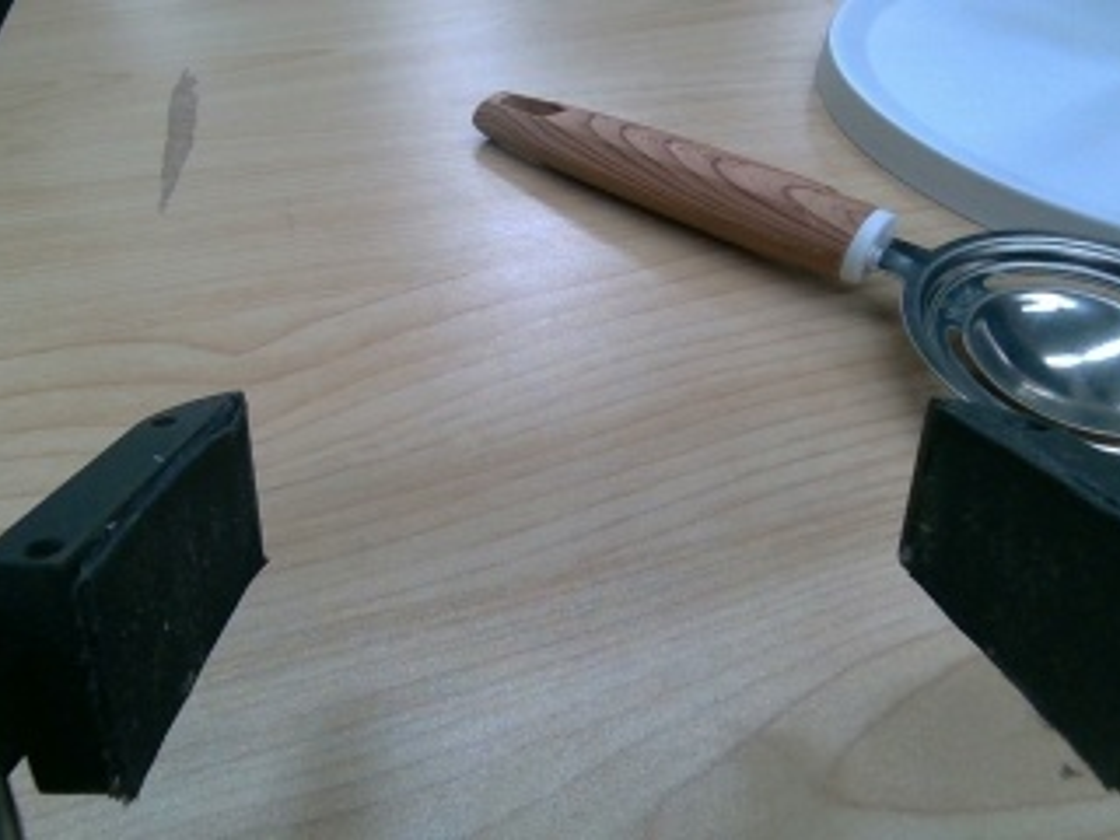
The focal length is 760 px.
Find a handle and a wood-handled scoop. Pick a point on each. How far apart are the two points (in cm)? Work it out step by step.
Handle: at (722, 194), depth ≈ 18.3 cm
Wood-handled scoop: at (1072, 330), depth ≈ 15.5 cm
Gap in the image plane ≈ 7.4 cm
Depth gap = 18.3 - 15.5 = 2.8 cm
Distance = √(gap in the image plane² + depth gap²) = √(7.4² + 2.8²) = 7.9 cm
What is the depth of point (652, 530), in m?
0.14
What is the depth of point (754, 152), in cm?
22.7
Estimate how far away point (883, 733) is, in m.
0.11
